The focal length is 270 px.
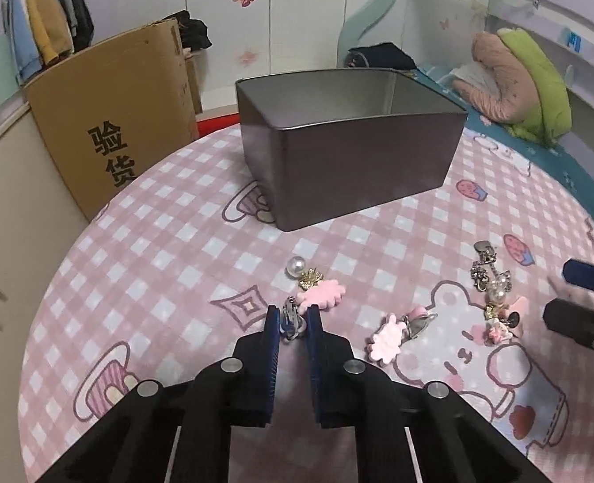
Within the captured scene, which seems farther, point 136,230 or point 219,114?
point 219,114

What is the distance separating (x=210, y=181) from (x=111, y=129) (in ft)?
2.110

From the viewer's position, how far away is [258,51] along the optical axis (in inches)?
45.21

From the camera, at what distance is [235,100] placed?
108.5 centimetres

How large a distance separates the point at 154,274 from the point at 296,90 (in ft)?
0.545

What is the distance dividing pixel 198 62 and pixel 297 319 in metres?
1.423

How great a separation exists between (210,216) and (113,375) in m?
0.117

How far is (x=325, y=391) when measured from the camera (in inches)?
2.81

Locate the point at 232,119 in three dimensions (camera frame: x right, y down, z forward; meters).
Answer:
(-0.271, -0.518, 1.055)

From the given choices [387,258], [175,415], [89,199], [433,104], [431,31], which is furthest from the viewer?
[431,31]

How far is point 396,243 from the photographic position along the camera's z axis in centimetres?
16.1

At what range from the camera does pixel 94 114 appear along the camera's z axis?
1.725 ft

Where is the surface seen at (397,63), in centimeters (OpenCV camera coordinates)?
(50.6, -89.4, 109.9)

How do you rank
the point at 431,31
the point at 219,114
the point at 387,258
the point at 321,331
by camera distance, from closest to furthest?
1. the point at 321,331
2. the point at 387,258
3. the point at 219,114
4. the point at 431,31

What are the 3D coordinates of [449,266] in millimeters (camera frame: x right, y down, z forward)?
(93, 15, 149)

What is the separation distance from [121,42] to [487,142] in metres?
0.750

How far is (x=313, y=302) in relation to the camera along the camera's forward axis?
0.133 meters

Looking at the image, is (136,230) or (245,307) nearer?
(245,307)

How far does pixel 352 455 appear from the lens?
0.087 m

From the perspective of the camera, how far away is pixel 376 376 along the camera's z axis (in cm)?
7.2

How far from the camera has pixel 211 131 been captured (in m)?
1.054

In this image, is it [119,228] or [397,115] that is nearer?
[397,115]

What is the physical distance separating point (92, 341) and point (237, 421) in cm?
11.1
